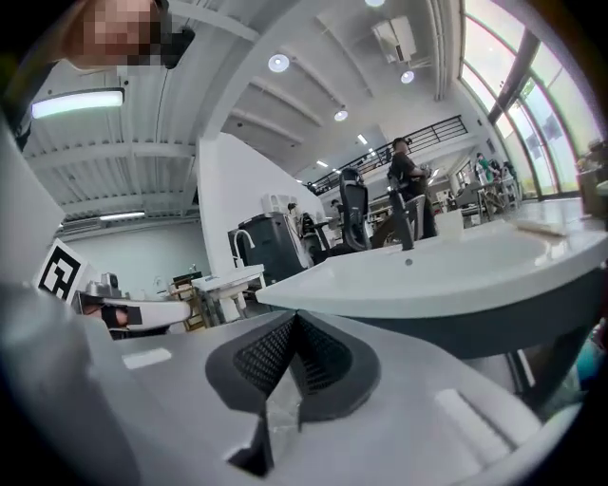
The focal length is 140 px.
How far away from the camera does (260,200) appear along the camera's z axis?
3112mm

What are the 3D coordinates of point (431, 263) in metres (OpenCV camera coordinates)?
(0.339, 0.062, 0.293)

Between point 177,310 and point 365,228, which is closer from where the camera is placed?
point 177,310

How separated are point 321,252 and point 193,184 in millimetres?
3039

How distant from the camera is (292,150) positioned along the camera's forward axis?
6968mm

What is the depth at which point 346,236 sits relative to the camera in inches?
46.85

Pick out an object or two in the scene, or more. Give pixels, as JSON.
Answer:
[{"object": "sink", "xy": [446, 271]}]

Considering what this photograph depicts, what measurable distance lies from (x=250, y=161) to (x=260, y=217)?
2378 millimetres

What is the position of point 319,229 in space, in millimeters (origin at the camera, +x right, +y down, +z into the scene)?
(176, -96, 1311)

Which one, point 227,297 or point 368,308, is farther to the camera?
point 227,297

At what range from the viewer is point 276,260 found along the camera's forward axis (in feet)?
5.129

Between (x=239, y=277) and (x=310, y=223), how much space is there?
1.877 m

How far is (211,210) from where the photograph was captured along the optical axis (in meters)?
1.526

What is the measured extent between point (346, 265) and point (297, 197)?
3789 millimetres

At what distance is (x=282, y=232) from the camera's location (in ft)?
5.540

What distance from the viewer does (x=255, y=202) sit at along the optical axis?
2.990m

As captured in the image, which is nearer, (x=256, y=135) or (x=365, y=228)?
(x=365, y=228)

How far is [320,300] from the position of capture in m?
0.231
